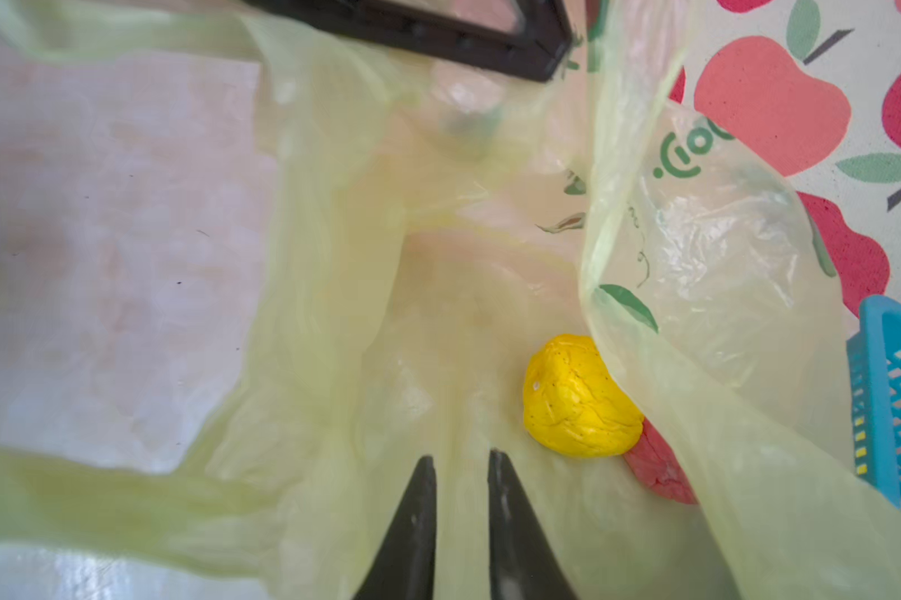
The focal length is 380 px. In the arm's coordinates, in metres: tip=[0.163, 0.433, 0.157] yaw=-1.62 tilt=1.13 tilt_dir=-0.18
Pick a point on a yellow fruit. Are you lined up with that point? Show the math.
Yellow fruit: at (578, 400)
Going straight down, the gripper lands at: (383, 527)
Error right in the image ≈ 0.096 m
Error up in the image ≈ 0.057 m
Image right, in the arm's axes = (cos(yaw), sin(yaw)) = (cos(-1.62), sin(-1.62)) = (-0.049, -0.999)
Image up, in the arm's axes = (-sin(yaw), cos(yaw)) = (0.999, -0.049)
Move = error right × image right + error up × image up = 0.096 × (-0.049, -0.999) + 0.057 × (0.999, -0.049) = (0.052, -0.099) m
New position = tip + move = (0.163, 0.433) + (0.052, -0.099) = (0.215, 0.334) m
Distance to move = √(0.052² + (-0.099)²) = 0.112 m
Lined up (within 0.02 m)? 0.112 ≥ 0.02, so no
